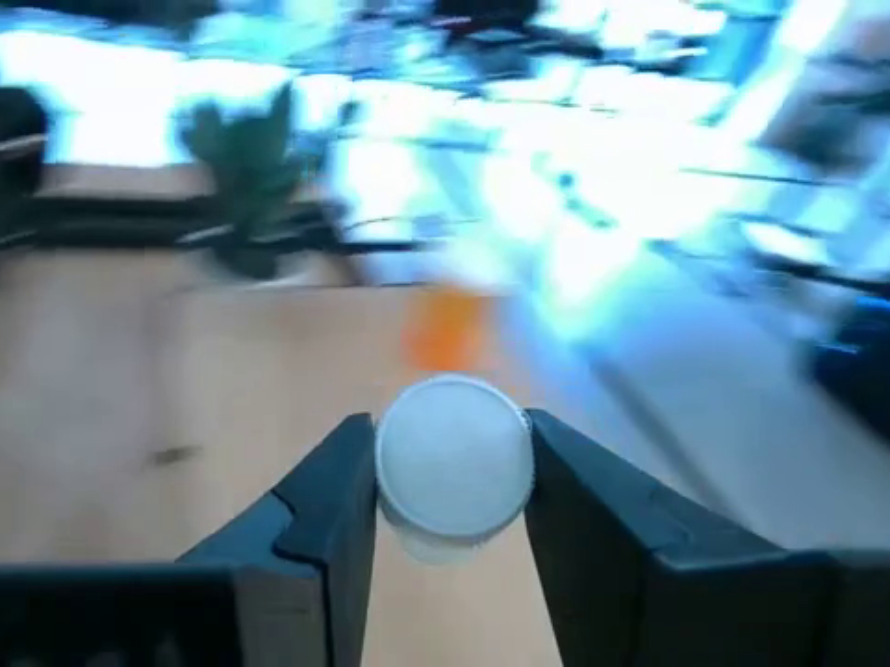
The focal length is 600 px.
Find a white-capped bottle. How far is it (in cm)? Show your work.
Position in the image: (451, 462)
Edges: (454, 375), (454, 558)
Size in the image = 558 - 375 = 183 px
Actual size: about 2.9 cm
Distance = focal length * actual size / size in the image = 600 * 2.9 / 183 = 9.5 cm
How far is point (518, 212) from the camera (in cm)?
288.4
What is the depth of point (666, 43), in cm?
296.1
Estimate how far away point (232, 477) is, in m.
0.43
